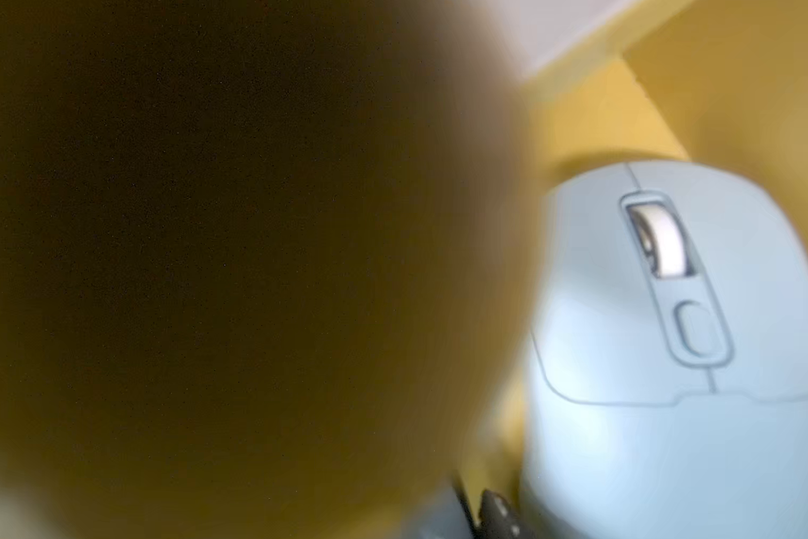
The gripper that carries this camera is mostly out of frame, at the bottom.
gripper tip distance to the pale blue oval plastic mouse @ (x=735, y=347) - 4 inches
